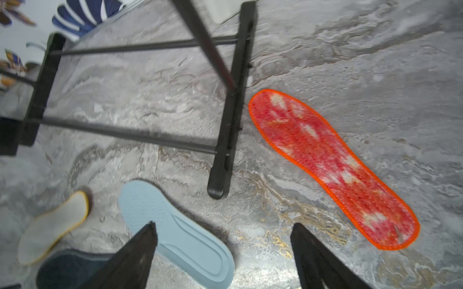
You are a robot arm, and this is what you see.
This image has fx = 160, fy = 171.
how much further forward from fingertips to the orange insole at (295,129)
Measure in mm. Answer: around 155mm
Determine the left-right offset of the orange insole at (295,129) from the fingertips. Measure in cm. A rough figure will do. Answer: right by 10cm
